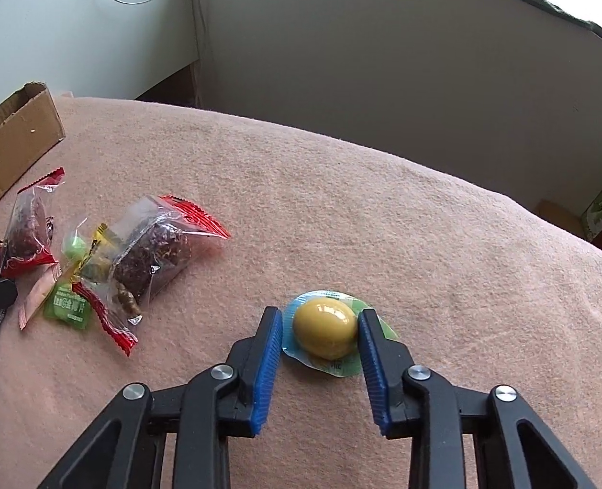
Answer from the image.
Which is nearest the camera out of point 68,277 and point 352,2? Tell me briefly. Point 68,277, by the look of it.
Which is nearest the camera out of point 110,352 and point 321,213? Tell me briefly. Point 110,352, by the look of it.
Which is nearest the camera out of point 88,254 and point 524,153? Tell me briefly. Point 88,254, by the look of it.
How much distance separates the camera from point 436,38 in centimeters? Tell me briefly. Approximately 40.9 centimeters.
How far is point 524,153 located from point 436,38 in centimeters? Tell me briefly. About 31.5 centimeters apart.
